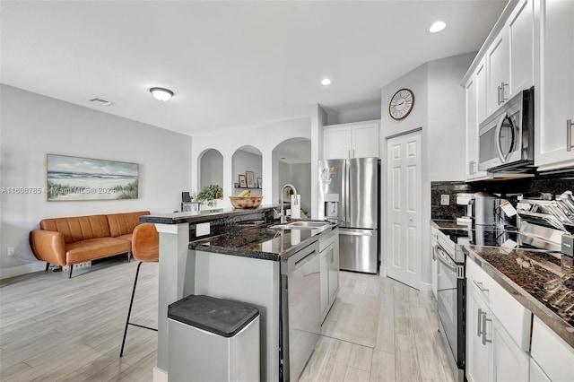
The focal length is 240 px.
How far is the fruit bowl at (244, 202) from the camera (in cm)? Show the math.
Endpoints: (230, 202), (261, 202)
Real size ≈ 30.2 cm
Apparent size = 261 − 230 = 31 px
Distance from the camera = focal length × real size / apparent size = 240 × 30.2 / 31 = 233.8 cm
